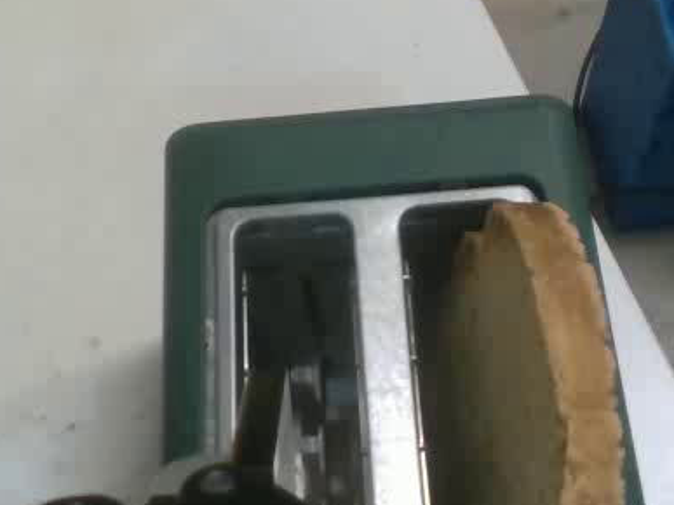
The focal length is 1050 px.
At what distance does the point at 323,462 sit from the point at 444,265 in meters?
0.09

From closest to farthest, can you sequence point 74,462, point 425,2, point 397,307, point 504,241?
point 504,241
point 397,307
point 74,462
point 425,2

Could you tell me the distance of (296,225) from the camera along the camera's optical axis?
12.41 inches

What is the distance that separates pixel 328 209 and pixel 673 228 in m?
0.87

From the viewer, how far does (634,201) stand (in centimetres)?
104.5

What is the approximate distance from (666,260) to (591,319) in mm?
897

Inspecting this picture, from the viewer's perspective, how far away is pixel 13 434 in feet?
1.49

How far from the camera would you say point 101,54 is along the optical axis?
0.53 meters

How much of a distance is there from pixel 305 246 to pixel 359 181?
0.097ft

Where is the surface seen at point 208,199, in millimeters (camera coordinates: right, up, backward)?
(-39, 16, -315)

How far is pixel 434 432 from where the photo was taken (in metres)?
0.33

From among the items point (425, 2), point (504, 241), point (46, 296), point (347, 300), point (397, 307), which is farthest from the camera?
point (425, 2)

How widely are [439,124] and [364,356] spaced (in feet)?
0.25

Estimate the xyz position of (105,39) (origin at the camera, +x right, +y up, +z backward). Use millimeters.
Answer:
(-119, 110, -538)

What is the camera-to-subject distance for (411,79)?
51.7 centimetres

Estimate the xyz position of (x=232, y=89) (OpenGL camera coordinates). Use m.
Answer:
(-0.052, 0.081, -0.520)

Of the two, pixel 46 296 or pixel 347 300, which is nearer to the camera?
pixel 347 300

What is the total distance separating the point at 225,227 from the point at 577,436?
12.6 centimetres

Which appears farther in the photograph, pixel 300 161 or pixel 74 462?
pixel 74 462

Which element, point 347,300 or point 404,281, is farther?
point 347,300

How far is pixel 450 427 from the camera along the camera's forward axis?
0.33m

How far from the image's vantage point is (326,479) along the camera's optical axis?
14.21 inches

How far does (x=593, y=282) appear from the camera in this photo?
0.806ft
